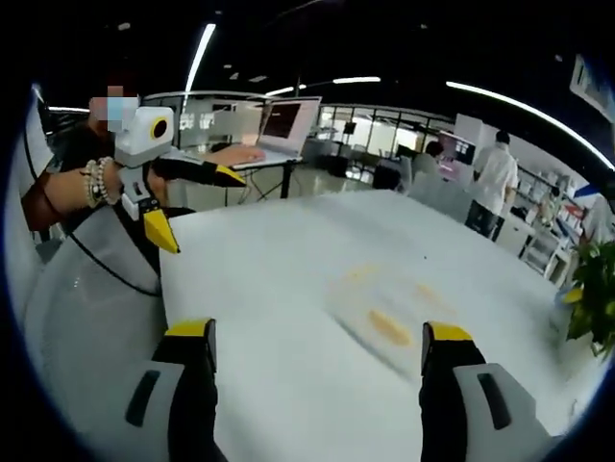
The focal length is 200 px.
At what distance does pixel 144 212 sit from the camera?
0.460ft

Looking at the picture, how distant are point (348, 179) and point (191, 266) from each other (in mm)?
4762

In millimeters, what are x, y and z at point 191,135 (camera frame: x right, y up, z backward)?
(-3116, 2504, -3974)

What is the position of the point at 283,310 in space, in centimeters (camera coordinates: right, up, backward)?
(-4.9, -11.7, -29.7)

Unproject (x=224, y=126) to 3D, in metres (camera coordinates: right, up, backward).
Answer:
(-2.255, 2.674, -4.151)

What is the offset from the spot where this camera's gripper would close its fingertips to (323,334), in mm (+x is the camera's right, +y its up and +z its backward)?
(0, -87, -140)

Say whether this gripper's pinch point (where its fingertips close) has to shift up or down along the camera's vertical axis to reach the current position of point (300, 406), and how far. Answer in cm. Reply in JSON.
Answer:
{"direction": "down", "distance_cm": 13.7}

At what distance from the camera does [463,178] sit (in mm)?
2582

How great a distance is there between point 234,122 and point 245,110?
41.8cm

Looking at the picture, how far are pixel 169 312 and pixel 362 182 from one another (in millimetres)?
4804

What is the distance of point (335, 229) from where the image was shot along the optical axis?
578 millimetres

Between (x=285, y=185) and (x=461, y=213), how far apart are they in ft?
3.757

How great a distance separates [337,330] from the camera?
0.278 meters

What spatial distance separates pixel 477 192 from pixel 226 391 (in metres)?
2.682

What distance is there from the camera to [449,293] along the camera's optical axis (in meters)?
0.378

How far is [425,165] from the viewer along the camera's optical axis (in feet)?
7.373

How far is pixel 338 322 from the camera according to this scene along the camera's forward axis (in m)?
0.291

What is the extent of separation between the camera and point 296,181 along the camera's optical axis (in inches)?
154.53

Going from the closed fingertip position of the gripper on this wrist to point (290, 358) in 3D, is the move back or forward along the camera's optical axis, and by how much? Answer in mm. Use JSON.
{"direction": "forward", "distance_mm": 98}

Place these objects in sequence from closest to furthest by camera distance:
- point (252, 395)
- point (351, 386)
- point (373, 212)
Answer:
point (252, 395)
point (351, 386)
point (373, 212)

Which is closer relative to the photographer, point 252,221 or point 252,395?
point 252,395

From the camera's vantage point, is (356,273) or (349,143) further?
(349,143)

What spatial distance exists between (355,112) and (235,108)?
3155 mm

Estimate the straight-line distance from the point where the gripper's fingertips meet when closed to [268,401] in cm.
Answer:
15.1

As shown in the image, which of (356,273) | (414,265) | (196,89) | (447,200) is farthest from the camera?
(196,89)

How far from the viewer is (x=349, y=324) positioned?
289mm

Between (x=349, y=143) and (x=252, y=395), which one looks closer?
(x=252, y=395)
